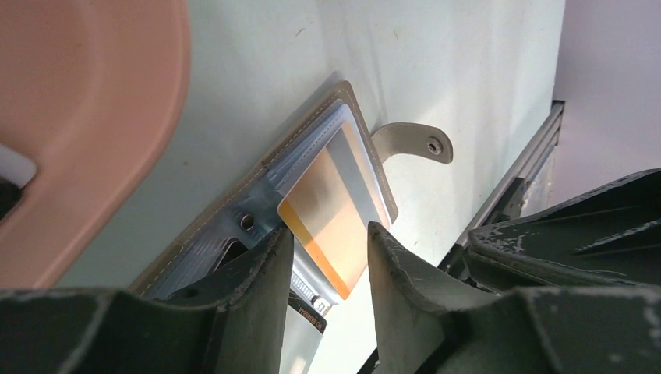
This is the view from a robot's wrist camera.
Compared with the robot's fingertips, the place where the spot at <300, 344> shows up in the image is lower.
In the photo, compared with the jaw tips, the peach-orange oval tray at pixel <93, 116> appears higher.
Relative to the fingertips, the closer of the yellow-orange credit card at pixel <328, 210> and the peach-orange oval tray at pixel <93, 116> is the yellow-orange credit card.
